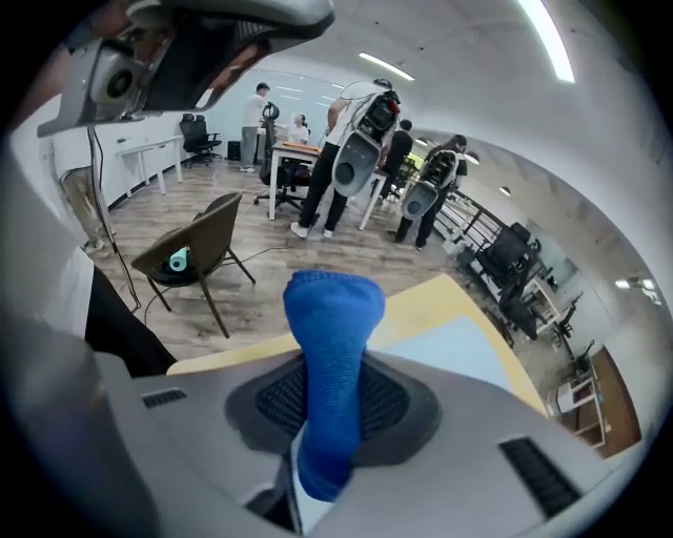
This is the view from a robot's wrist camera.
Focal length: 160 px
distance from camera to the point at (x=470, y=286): 2.020 metres
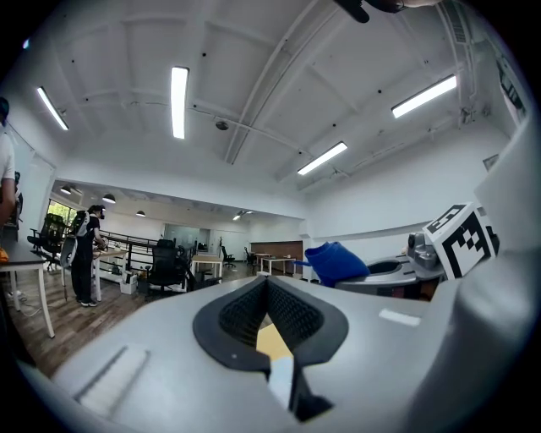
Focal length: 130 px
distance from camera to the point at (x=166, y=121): 2.106 metres
